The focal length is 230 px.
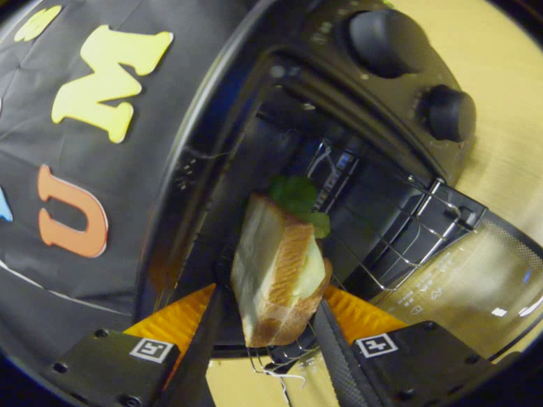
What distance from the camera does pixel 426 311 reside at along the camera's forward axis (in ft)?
0.422

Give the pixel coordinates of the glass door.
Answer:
[481, 284]

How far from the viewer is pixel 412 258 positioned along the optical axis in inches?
6.33

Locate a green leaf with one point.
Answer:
(298, 197)

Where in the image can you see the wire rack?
[404,236]

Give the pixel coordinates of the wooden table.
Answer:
[523,118]

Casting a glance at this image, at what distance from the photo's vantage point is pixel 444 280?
0.127m

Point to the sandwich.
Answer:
(277, 271)

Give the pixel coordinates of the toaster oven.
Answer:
[313, 118]

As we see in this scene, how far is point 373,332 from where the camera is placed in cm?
7.6
